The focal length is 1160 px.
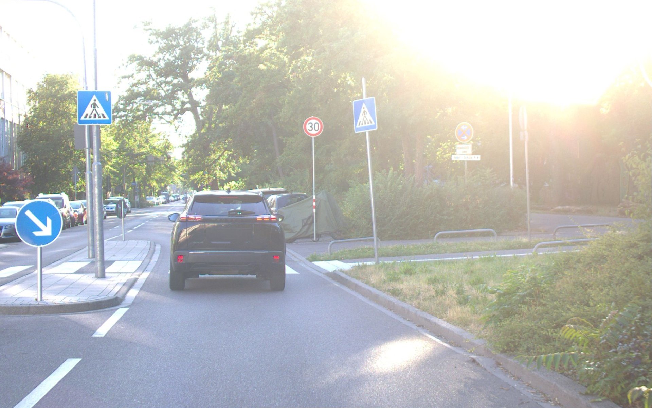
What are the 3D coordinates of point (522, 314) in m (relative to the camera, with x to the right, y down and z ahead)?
(1.80, 1.03, 10.54)

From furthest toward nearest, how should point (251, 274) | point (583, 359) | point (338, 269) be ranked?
point (338, 269) → point (251, 274) → point (583, 359)

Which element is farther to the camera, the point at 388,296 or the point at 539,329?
the point at 388,296

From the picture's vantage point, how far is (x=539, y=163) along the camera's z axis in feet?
213

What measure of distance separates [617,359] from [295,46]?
35.8 m

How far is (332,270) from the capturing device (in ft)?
73.6

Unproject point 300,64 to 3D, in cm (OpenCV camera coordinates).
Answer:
(-91, -521, 4498)

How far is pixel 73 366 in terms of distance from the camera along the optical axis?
384 inches

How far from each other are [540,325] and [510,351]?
1.06 feet

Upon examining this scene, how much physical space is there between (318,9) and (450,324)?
2443 cm

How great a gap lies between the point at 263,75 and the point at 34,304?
34.2 metres

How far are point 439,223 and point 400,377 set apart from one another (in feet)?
82.9

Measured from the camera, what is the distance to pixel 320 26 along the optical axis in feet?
118

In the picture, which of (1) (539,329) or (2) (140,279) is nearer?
(1) (539,329)

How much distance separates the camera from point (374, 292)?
16.8 metres

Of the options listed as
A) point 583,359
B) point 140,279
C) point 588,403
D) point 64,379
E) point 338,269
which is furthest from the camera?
point 338,269

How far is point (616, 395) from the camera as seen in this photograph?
7.56m

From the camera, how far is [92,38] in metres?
27.2

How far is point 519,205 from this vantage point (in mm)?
35052

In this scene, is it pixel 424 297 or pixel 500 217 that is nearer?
pixel 424 297

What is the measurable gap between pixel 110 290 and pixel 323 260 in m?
9.47

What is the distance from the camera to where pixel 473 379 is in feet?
29.6

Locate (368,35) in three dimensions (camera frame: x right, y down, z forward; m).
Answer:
(1.29, -4.71, 33.65)
